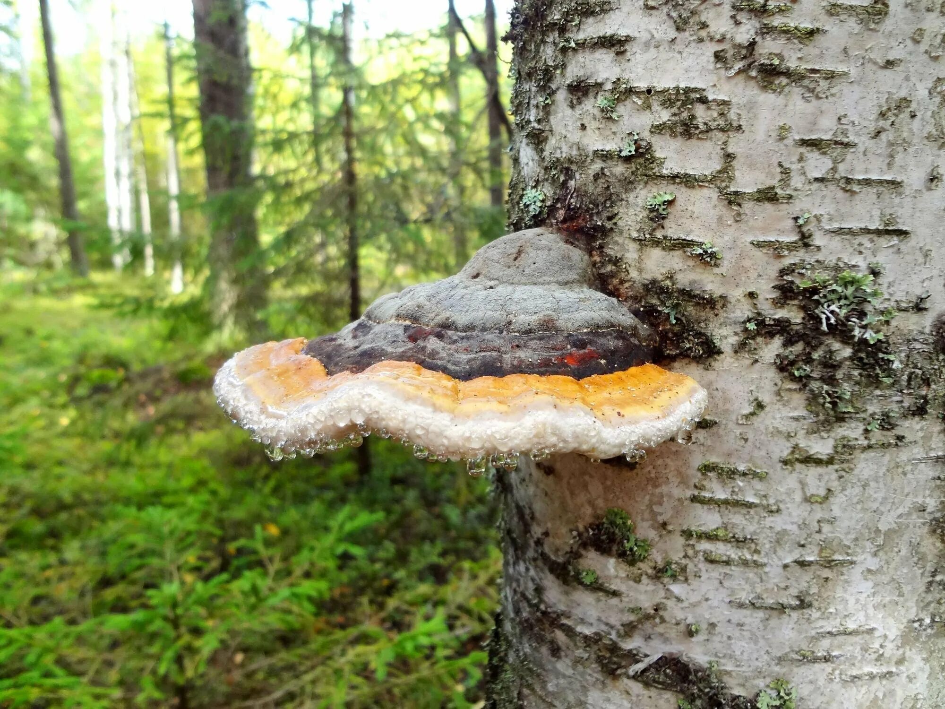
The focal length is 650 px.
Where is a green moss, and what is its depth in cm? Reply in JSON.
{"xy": [617, 537], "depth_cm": 26.1}
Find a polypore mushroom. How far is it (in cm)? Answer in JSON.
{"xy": [470, 368], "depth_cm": 21.0}
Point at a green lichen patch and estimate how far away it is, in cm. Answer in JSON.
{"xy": [830, 336], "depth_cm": 23.0}
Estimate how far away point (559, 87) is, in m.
0.267
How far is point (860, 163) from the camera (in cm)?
22.3
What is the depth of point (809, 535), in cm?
23.6
